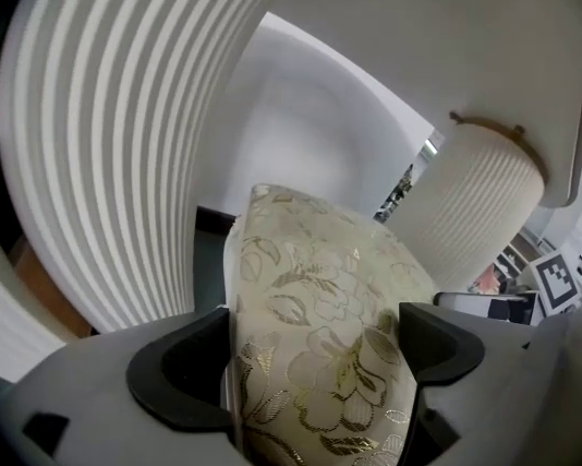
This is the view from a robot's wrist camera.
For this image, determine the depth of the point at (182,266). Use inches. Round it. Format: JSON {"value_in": 10}
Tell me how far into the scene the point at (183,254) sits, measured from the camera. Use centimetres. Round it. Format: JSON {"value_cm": 23}
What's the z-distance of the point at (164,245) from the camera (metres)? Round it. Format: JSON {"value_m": 0.19}
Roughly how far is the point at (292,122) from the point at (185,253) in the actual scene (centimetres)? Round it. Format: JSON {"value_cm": 44}
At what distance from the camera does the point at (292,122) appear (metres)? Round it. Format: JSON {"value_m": 0.44}
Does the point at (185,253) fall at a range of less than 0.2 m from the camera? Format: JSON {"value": false}
